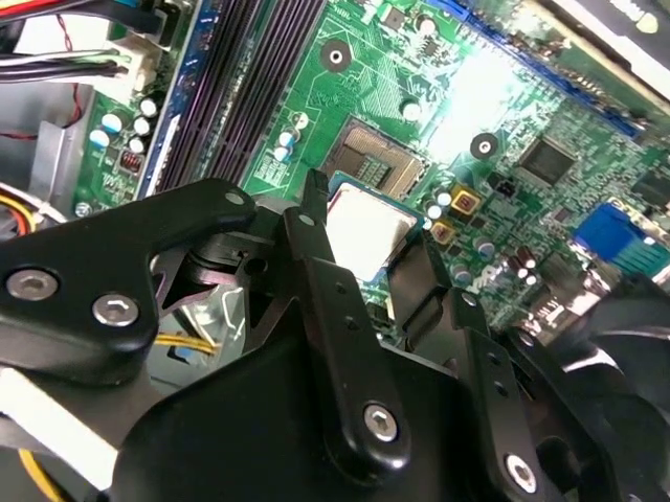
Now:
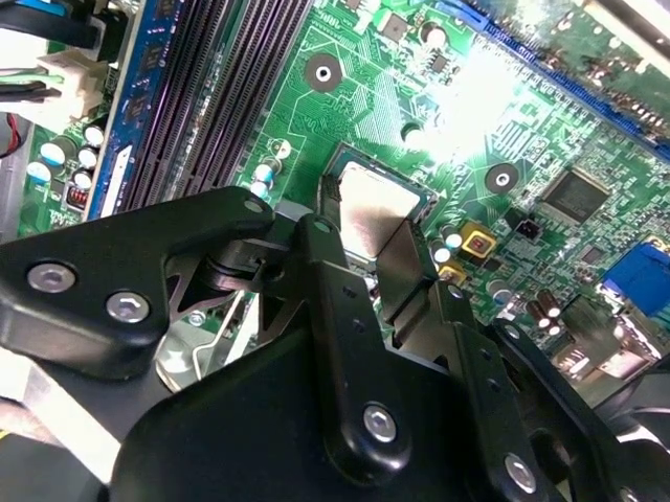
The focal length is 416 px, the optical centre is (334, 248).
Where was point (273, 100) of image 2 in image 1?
[294, 79]
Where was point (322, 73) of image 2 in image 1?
[335, 56]
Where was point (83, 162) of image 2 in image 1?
[137, 130]
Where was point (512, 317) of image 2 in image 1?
[496, 273]
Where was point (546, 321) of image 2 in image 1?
[524, 272]
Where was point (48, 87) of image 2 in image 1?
[119, 65]
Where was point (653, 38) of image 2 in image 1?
[573, 24]
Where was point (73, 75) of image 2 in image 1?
[138, 56]
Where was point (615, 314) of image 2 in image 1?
[584, 268]
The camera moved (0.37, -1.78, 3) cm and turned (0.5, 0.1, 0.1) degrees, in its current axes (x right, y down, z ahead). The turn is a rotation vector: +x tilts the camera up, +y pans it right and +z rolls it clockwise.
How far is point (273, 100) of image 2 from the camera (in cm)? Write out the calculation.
Match in image 1: (294, 79)
Lens distortion: small
Corrected for the turn = (294, 79) rotated by (-0.5, -0.1, -0.1) degrees = (293, 83)
Shift in x = 293 - 273 = 20 px
Pixels from centre = 293 - 334 = -41 px
Depth = (focal length * move right - pixels from centre * move ahead) / shift = (416 * 0.37 - (-41) * 3) / 20 = (153.92 - (-123)) / 20 = 276.92 / 20 = 13.8 cm
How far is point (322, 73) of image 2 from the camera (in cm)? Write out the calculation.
Match in image 1: (335, 56)
Lens distortion: small
Corrected for the turn = (335, 56) rotated by (-0.5, -0.1, -0.1) degrees = (334, 60)
Shift in y = 60 - 73 = -13 px
Pixels from centre = 60 - 248 = -188 px
Depth = (focal length * move down - pixels from centre * move ahead) / shift = (416 * (-1.78) - (-188) * 3) / (-13) = (-740.48 - (-564)) / (-13) = -176.48 / (-13) = 13.6 cm
